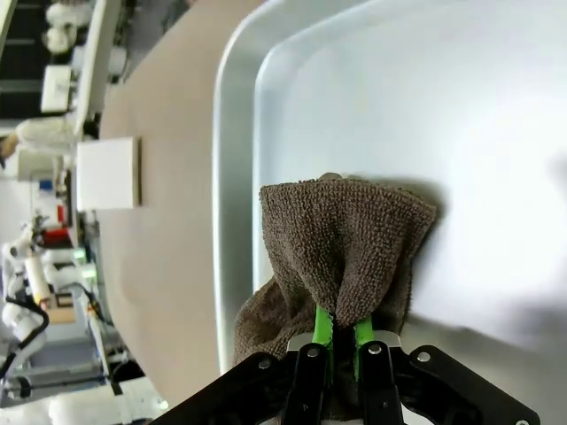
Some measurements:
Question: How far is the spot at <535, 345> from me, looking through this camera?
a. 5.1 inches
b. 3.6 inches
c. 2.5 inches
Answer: b

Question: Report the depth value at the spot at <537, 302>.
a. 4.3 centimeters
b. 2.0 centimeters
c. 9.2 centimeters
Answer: c

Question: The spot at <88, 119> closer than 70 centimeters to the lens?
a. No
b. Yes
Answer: a

